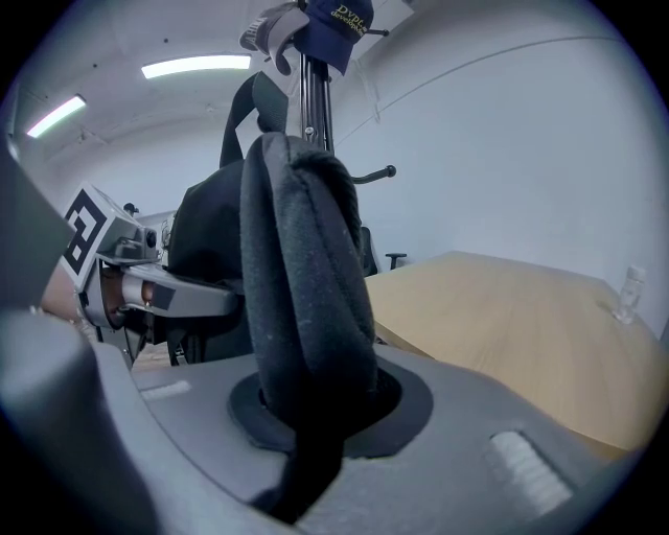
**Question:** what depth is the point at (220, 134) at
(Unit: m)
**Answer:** Approx. 1.99 m.

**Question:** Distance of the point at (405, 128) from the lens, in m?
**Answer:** Approx. 1.04 m.

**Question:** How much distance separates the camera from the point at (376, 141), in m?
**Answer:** Approx. 1.35 m.

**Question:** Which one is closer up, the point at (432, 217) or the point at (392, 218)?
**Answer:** The point at (432, 217).

